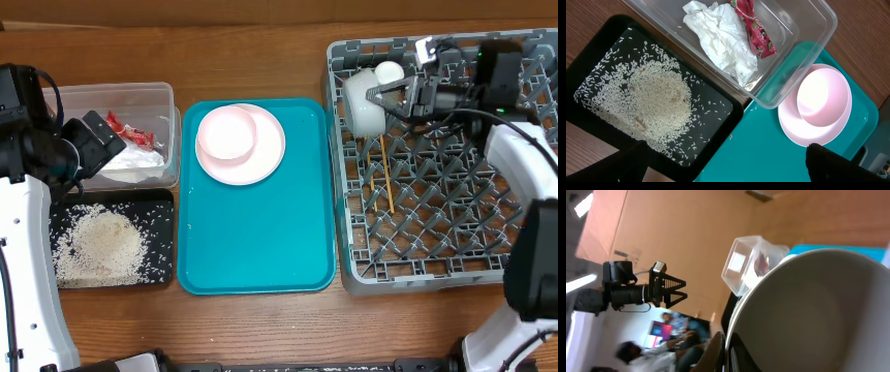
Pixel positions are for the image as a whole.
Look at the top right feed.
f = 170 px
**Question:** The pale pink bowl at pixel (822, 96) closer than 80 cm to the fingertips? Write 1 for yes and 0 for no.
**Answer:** 1

